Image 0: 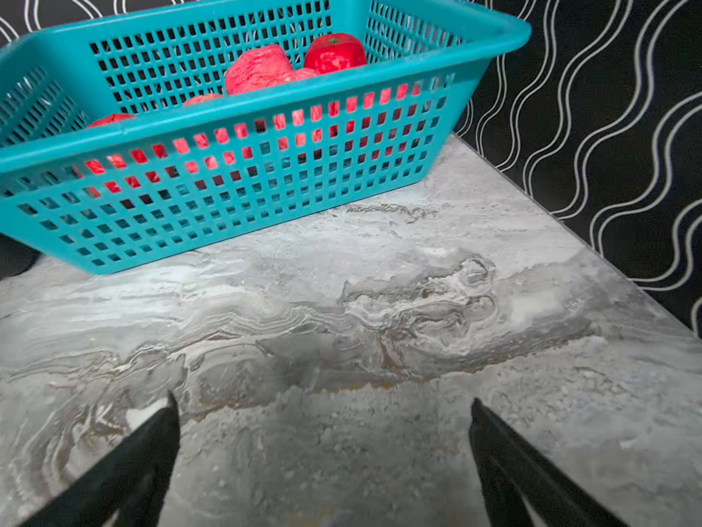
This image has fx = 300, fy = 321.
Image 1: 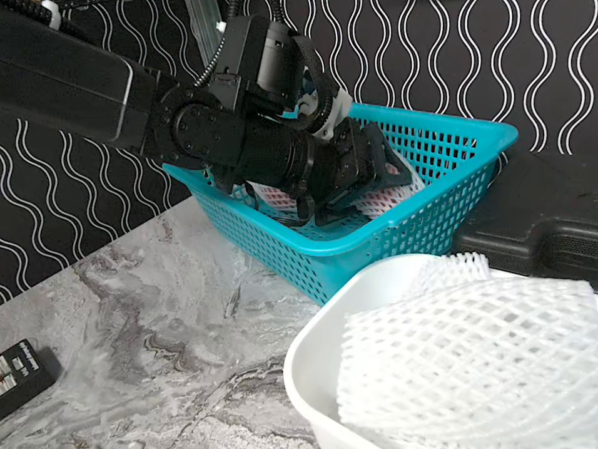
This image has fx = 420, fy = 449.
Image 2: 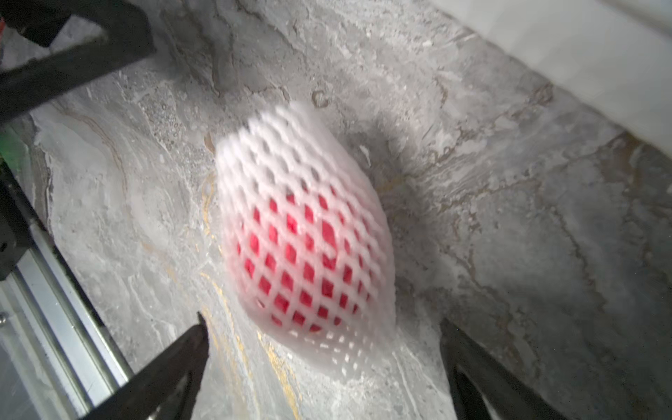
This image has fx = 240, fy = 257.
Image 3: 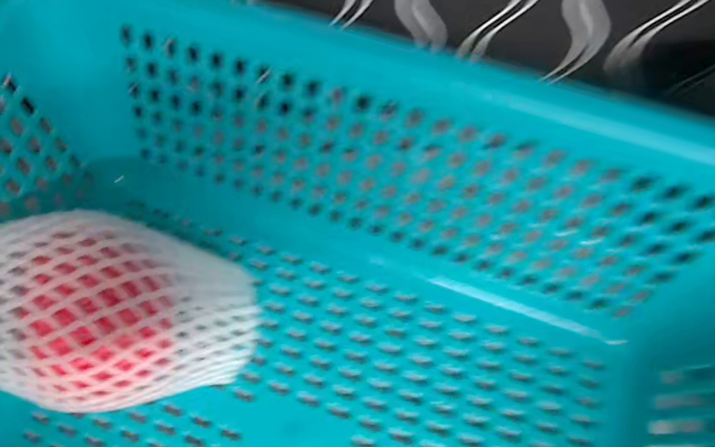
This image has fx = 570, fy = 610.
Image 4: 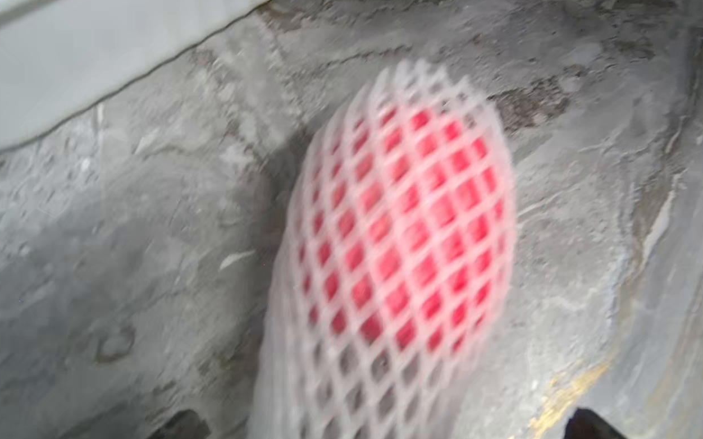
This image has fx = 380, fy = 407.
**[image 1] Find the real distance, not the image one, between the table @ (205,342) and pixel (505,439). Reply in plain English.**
The vector from the table @ (205,342) to pixel (505,439) has a length of 28.3 cm.

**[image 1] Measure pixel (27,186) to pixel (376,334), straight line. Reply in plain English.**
As the crow flies, pixel (27,186) to pixel (376,334) is 55.7 cm.

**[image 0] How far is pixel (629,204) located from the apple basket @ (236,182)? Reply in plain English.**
Pixel (629,204) and the apple basket @ (236,182) sit about 25.2 cm from each other.

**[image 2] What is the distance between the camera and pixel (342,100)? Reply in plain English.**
From the lens, pixel (342,100) is about 16.7 cm away.

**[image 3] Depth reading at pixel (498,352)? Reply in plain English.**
Pixel (498,352) sits 29.8 cm from the camera.

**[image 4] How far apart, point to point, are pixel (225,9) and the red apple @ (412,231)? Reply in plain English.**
A straight line from pixel (225,9) to the red apple @ (412,231) would be 16.2 cm long.

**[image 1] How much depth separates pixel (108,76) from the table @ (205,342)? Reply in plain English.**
Behind pixel (108,76), at a greater camera distance, sits the table @ (205,342), by 10.0 cm.

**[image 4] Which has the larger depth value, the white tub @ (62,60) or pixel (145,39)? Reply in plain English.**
Comparing pixel (145,39) and the white tub @ (62,60), the more distant object is pixel (145,39).

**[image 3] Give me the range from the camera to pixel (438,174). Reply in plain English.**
Pixel (438,174) has a depth from the camera of 26.6 cm.

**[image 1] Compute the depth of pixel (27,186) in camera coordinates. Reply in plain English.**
Measured from the camera, pixel (27,186) is 60.9 cm away.

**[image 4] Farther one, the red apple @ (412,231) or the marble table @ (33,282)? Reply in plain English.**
Looking at the red apple @ (412,231) and the marble table @ (33,282), the one further back is the marble table.

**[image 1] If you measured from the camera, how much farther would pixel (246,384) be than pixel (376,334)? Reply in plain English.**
Relative to the camera, pixel (246,384) is deeper than pixel (376,334) by 9.5 cm.

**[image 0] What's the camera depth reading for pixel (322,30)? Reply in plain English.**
Looking through the camera, pixel (322,30) is about 33.0 cm away.

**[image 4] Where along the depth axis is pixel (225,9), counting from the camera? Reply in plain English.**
The range from the camera to pixel (225,9) is 20.4 cm.

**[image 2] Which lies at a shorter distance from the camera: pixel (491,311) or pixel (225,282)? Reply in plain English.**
Pixel (491,311) and pixel (225,282) differ in depth, and the closer of them is pixel (491,311).

